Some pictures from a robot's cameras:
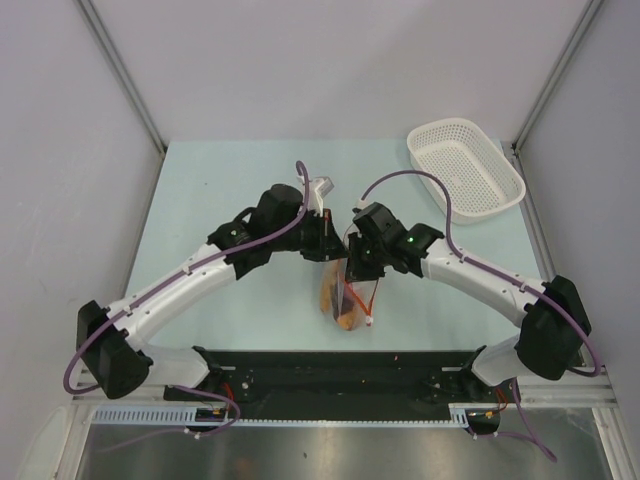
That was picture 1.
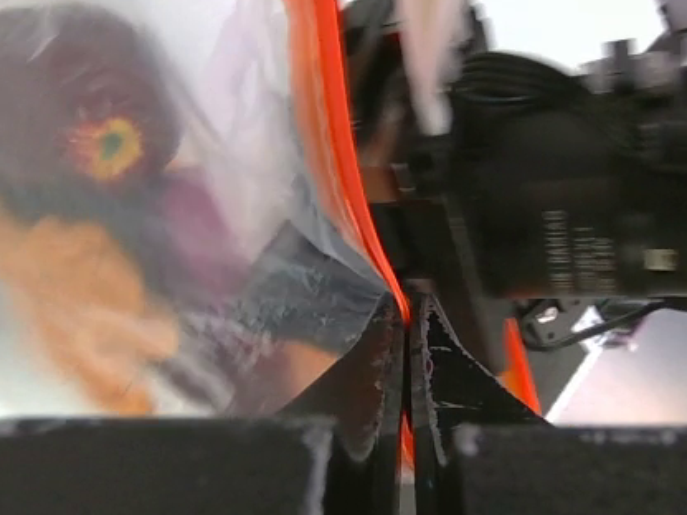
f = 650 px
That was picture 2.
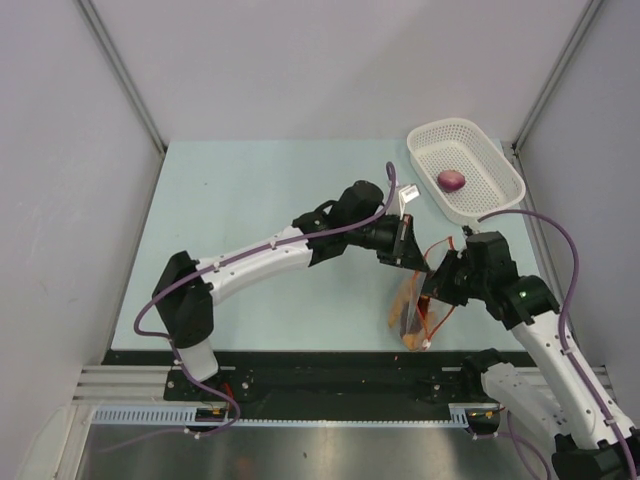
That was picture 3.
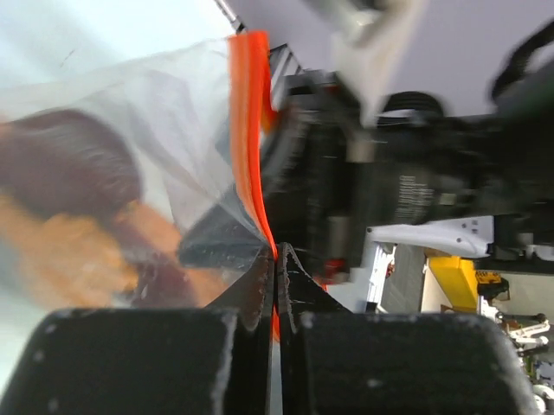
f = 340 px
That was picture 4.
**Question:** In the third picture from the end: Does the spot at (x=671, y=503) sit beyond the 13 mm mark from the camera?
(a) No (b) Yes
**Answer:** (b) Yes

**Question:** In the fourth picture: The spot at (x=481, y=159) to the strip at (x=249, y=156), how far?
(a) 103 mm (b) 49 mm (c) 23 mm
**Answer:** (a) 103 mm

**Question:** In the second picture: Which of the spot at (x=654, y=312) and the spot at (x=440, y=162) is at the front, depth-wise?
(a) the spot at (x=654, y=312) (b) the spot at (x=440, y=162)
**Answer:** (b) the spot at (x=440, y=162)

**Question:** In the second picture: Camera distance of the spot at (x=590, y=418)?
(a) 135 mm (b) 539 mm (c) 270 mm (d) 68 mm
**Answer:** (b) 539 mm

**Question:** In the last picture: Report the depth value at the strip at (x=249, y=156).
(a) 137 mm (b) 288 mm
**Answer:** (a) 137 mm

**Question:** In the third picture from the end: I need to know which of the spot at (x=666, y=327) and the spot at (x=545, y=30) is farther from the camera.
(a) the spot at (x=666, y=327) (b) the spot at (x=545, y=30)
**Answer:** (a) the spot at (x=666, y=327)

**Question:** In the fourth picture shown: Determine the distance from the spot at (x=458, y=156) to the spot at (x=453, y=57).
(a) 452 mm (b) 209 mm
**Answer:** (a) 452 mm

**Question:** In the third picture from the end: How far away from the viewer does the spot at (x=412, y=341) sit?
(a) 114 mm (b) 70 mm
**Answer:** (a) 114 mm

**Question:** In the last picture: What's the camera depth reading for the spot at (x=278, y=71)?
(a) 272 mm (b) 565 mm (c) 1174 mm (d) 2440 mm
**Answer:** (b) 565 mm

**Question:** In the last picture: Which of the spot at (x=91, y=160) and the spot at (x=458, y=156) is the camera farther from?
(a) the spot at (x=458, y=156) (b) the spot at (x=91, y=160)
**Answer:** (b) the spot at (x=91, y=160)

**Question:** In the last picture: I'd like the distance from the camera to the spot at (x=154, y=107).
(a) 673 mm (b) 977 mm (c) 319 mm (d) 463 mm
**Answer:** (c) 319 mm

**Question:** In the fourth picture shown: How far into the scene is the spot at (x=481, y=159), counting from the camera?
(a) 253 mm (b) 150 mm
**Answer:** (b) 150 mm

